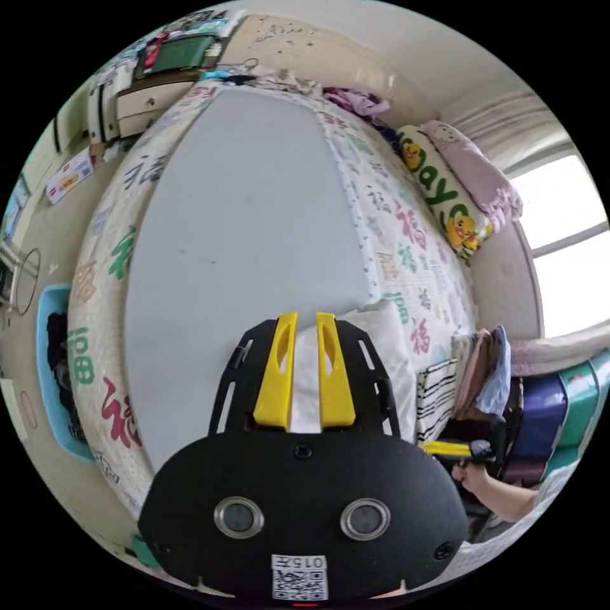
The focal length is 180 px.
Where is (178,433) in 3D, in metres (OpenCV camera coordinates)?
(-0.148, 0.142, 0.145)

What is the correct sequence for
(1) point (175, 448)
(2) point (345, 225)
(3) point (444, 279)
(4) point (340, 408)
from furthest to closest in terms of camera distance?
(3) point (444, 279), (2) point (345, 225), (1) point (175, 448), (4) point (340, 408)

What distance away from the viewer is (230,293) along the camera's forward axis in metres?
0.213

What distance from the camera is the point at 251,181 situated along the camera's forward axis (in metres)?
0.256

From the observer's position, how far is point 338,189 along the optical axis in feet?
1.170

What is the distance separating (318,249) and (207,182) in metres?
0.222

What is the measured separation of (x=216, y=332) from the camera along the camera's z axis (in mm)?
196

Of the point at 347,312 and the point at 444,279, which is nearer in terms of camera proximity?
the point at 347,312

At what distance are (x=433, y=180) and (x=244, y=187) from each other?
3.079ft

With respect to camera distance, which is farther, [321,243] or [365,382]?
[321,243]

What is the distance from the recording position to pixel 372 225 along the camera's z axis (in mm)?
390

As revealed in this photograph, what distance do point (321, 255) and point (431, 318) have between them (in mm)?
396

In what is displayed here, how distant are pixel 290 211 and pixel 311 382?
0.270 m

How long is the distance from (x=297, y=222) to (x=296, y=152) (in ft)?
0.753

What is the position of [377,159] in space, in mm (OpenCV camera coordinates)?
(294, -624, 544)

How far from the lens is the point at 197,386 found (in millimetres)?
172

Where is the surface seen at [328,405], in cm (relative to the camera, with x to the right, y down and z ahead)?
(0.9, 3.7, 6.5)

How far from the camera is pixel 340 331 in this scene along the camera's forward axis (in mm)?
104

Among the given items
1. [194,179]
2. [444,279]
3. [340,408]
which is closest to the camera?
[340,408]

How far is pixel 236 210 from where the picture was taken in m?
0.235

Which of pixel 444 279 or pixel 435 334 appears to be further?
pixel 444 279

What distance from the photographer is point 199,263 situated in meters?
0.200

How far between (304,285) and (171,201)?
244 mm
